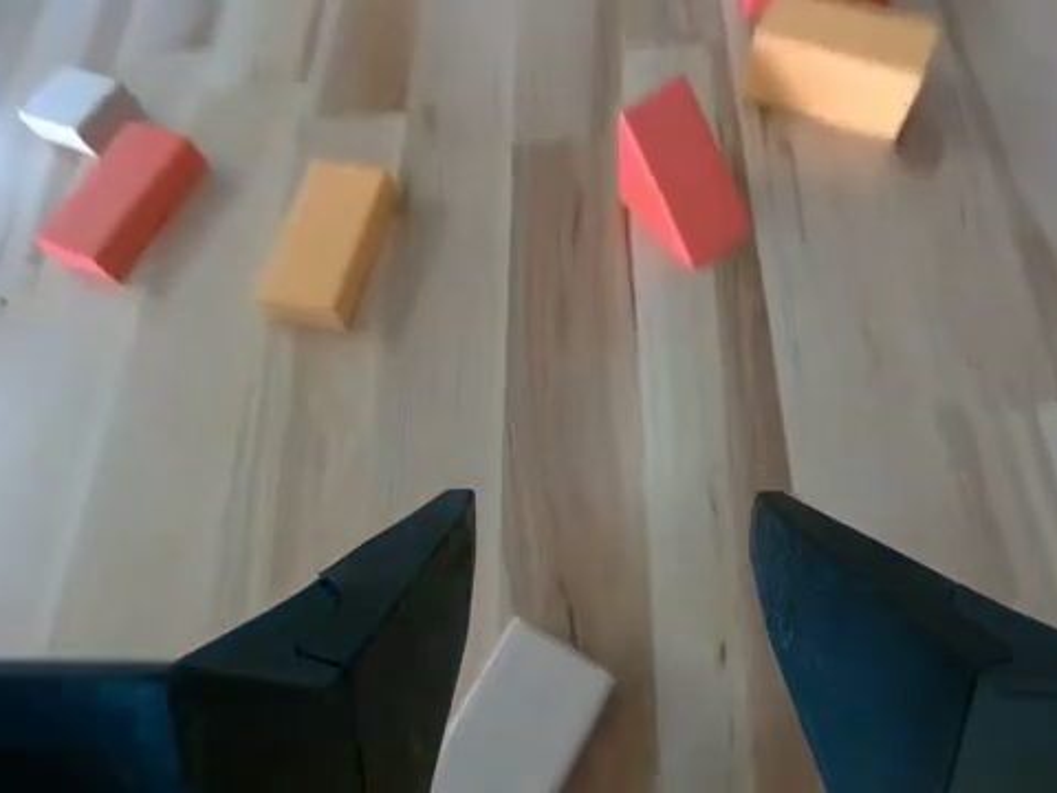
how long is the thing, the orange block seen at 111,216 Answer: 6.3 centimeters
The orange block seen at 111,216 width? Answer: 3.2 centimeters
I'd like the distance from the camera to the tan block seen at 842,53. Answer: 24.7 centimeters
